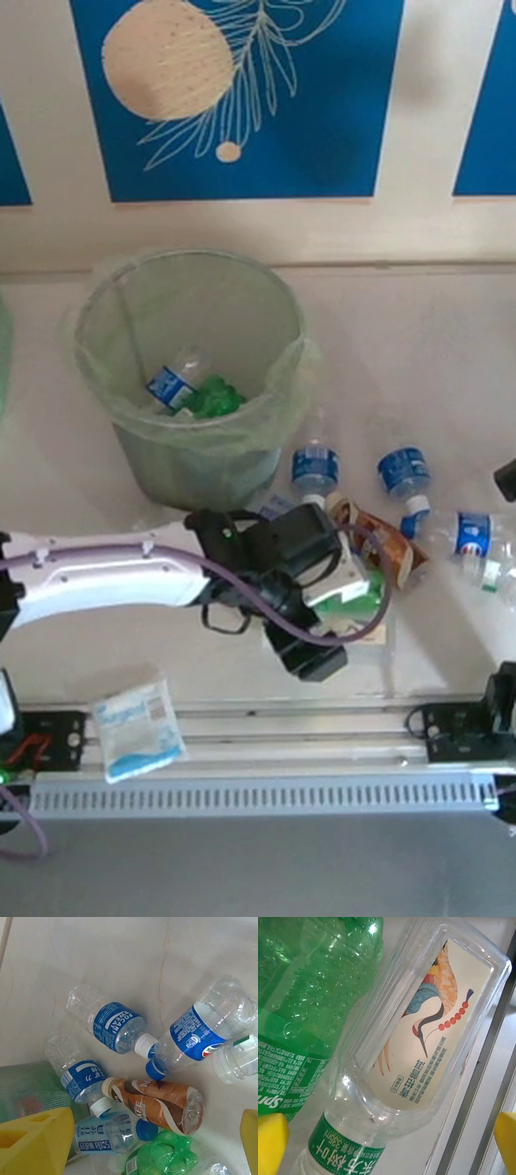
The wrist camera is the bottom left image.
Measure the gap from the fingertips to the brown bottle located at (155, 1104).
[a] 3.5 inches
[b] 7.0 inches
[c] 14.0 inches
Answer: b
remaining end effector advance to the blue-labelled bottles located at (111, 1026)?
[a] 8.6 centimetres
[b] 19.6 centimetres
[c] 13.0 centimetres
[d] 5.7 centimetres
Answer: b
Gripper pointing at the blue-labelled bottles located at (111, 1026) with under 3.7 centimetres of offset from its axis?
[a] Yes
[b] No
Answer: b
